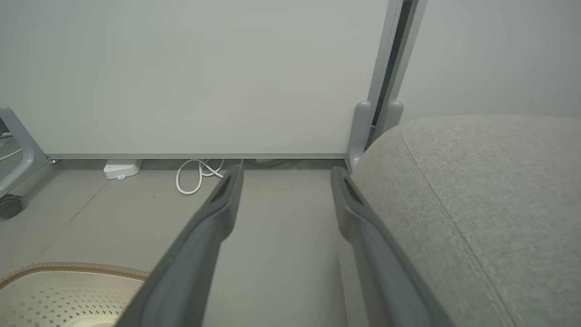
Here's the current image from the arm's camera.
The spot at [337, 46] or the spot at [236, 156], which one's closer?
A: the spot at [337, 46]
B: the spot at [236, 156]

A

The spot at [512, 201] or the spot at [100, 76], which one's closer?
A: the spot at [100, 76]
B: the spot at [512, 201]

B

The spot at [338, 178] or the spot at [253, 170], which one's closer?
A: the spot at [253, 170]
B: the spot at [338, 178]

B

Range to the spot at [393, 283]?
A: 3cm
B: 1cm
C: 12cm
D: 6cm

D

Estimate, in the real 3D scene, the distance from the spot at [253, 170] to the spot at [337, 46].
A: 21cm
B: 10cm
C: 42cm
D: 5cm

C

